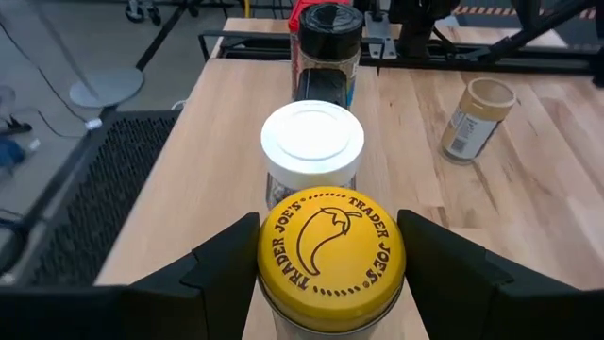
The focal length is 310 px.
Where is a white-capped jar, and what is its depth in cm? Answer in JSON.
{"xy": [311, 136], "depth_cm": 13.2}
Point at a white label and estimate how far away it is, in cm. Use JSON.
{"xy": [475, 128], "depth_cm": 40.5}
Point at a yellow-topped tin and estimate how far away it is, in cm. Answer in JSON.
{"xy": [332, 249], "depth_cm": 9.8}
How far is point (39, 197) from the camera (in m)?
1.327
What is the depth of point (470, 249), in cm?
7.2
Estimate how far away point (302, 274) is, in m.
0.093
